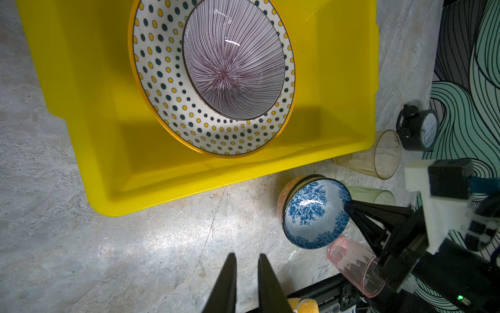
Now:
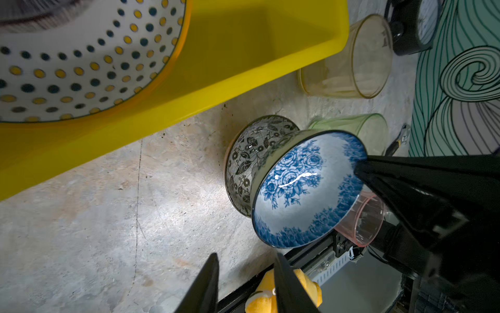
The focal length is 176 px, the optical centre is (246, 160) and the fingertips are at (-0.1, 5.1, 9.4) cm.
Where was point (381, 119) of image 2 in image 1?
[390, 195]
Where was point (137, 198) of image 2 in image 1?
[218, 207]
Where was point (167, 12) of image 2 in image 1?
[273, 117]
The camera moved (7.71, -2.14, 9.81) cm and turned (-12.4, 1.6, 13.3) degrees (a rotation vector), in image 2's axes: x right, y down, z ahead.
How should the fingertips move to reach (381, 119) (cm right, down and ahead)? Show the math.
Match in image 1: (390, 195)
Lens distortion: small
With the camera's turn undone = (390, 195) rotated by (12.4, -1.6, -13.3) degrees = (382, 124)
Parallax in y = 124 − 119 = 5 px, too small to triangulate
Depth by eye ≈ 23.6 cm
Right of the camera ≈ 18.1 cm
Down from the camera ≈ -5.2 cm
From the fingertips = (right, down, depth) − fingertips = (18.1, -5.2, 23.6) − (-0.1, 5.1, 9.4) = (18.2, -10.3, 14.2) cm
Between the fingers? no
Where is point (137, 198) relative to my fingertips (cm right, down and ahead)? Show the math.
Match in image 1: (218, 207)
Lens distortion: small
With the camera's turn undone = (218, 207) rotated by (12.4, -1.6, -13.3) degrees = (221, 174)
Parallax in x = 221 − 137 = 84 px
Pixels from centre = 221 − 246 = -25 px
Depth = (focal length × move right − pixels from centre × move ahead) / parallax = (176 × 7.71 − (-25) × 9.81) / 84 = (1356.96 − (-245.25)) / 84 = 1602.21 / 84 = 19.1 cm
Right of the camera ≈ -11.9 cm
Down from the camera ≈ 3.8 cm
From the fingertips = (right, down, depth) − fingertips = (-11.9, 3.8, 19.1) − (-0.1, 5.1, 9.4) = (-11.8, -1.3, 9.7) cm
Between the fingers? no
